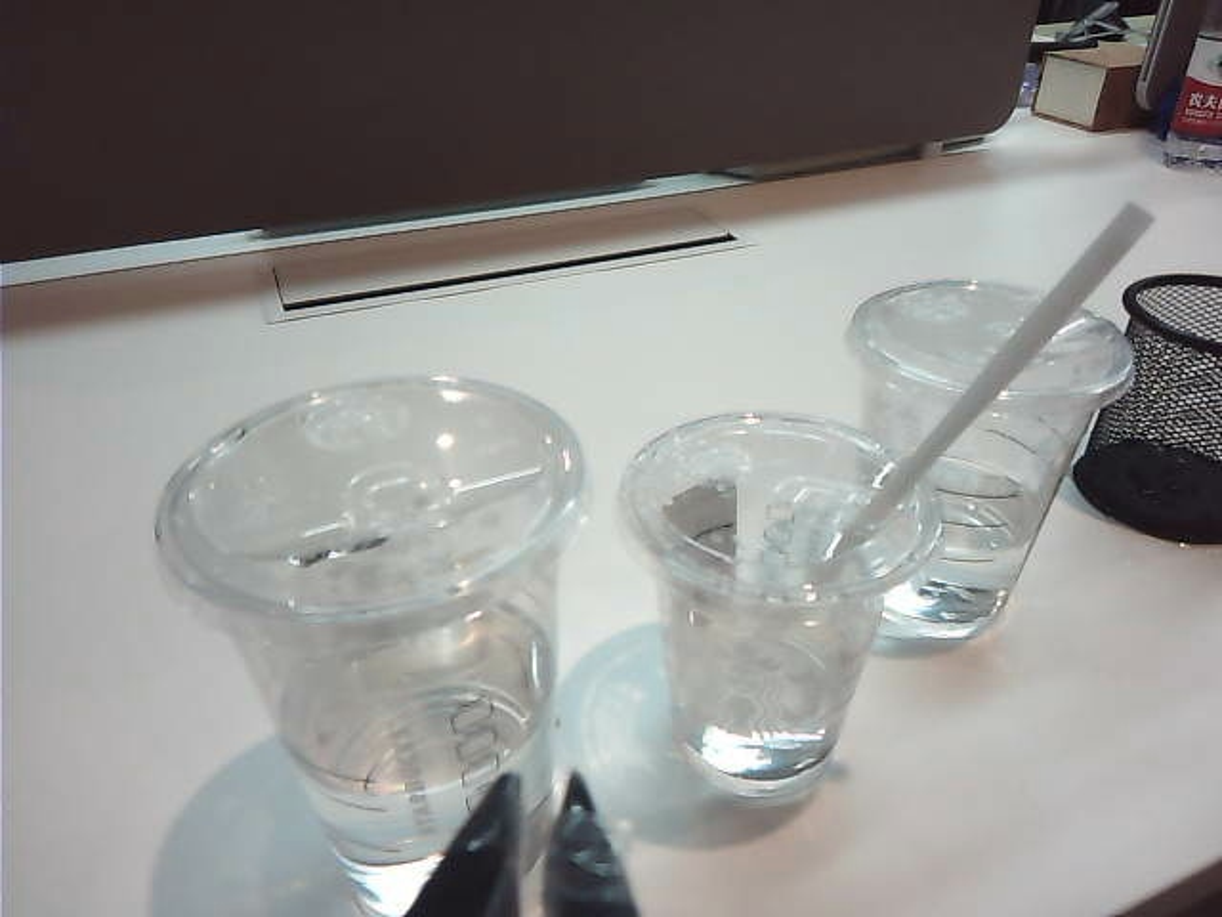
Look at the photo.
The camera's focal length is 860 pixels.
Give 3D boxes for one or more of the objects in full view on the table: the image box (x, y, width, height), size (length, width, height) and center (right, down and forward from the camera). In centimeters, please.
- clear plastic cup: [621, 415, 317, 385]; [8.3, 7.2, 11.0]; [4.7, 5.5, 28.6] cm

